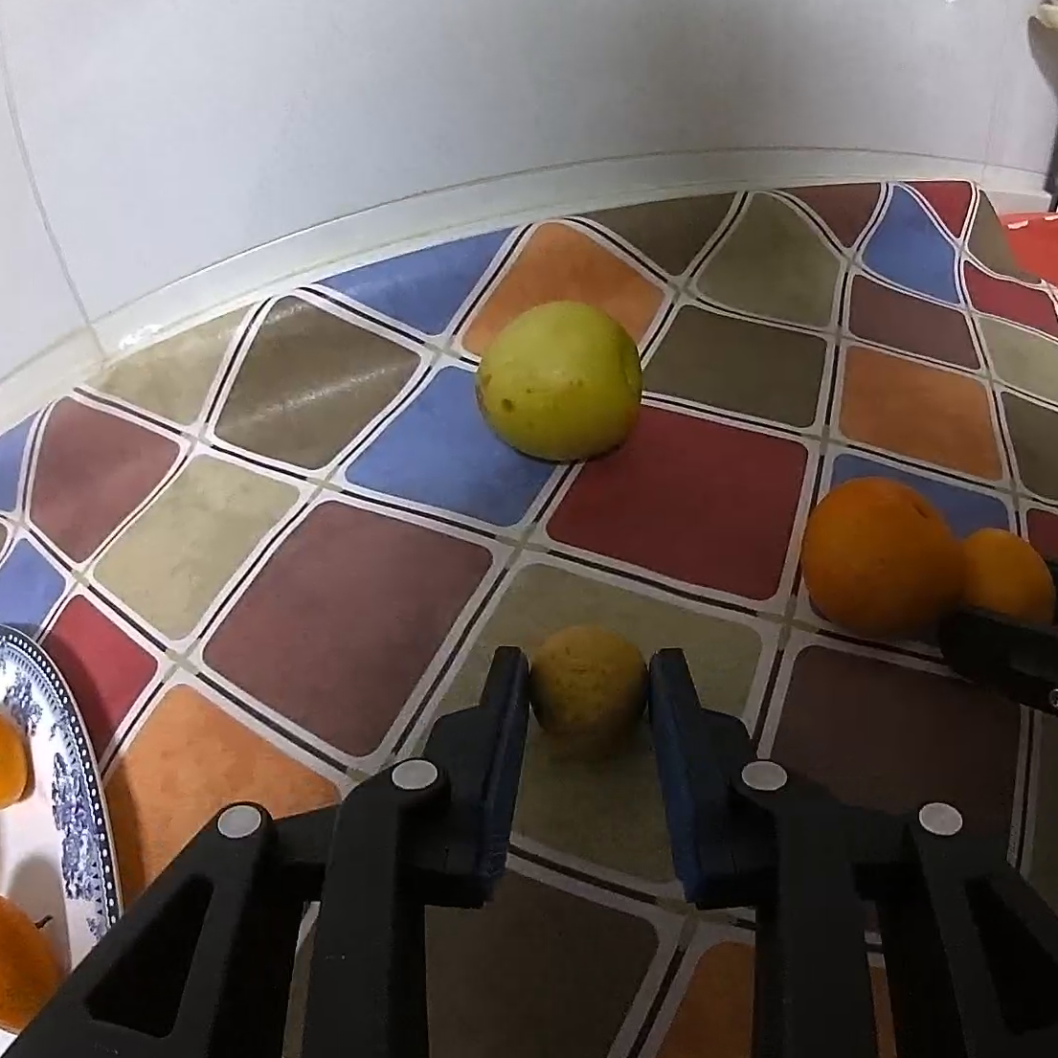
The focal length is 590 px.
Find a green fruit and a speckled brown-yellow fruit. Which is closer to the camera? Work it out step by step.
Green fruit: at (559, 382), depth ≈ 15.8 cm
Speckled brown-yellow fruit: at (586, 671), depth ≈ 11.5 cm
Depths: 11.5 < 15.8
Answer: speckled brown-yellow fruit
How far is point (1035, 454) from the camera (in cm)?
18.4
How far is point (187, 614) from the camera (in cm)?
14.8
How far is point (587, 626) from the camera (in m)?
0.12
